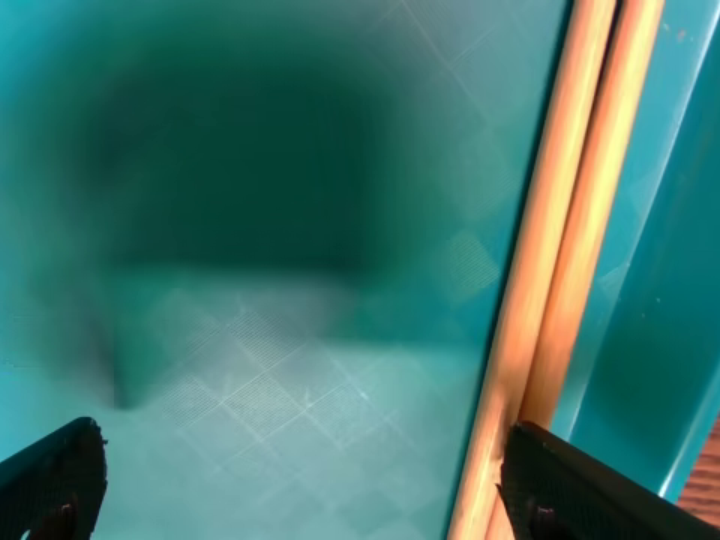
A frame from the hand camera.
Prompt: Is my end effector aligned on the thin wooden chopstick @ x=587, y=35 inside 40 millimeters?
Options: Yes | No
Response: No

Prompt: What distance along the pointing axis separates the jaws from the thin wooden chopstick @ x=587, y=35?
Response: 17 millimeters

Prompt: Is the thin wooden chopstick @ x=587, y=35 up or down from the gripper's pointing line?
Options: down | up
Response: up

